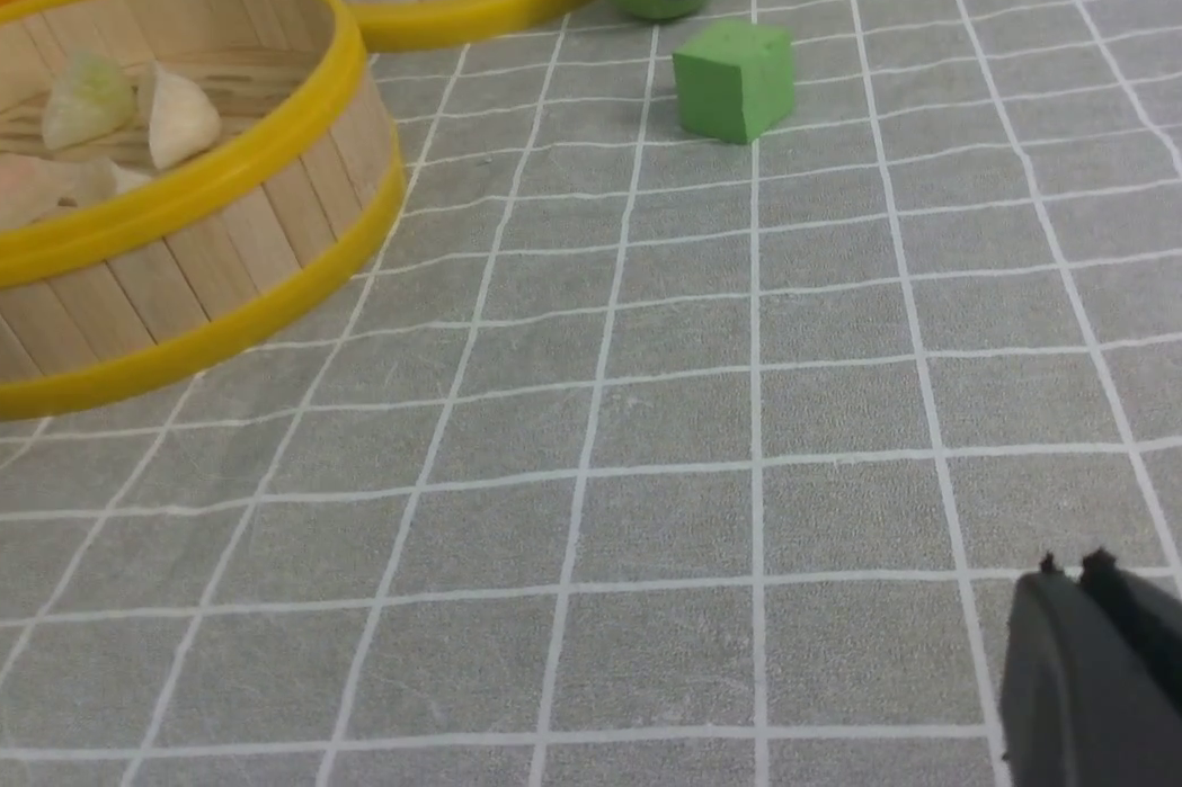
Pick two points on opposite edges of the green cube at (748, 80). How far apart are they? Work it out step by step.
Physical span: about 4.9 cm
Edge pixels: (676, 83), (792, 79)
Span in pixels = sqrt((792 - 676)^2 + (83 - 79)^2) = 116 px
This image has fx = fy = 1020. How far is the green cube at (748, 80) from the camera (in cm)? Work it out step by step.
Distance from the camera = focal length * physical span / span in pixels = 1020 * 4.9 / 116 = 43.1 cm
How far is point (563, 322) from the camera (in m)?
0.350
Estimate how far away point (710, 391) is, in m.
0.313
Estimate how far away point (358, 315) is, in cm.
37.3
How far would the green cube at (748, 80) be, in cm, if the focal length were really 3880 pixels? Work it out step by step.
Distance from the camera = focal length * physical span / span in pixels = 3880 * 4.9 / 116 = 163.9 cm
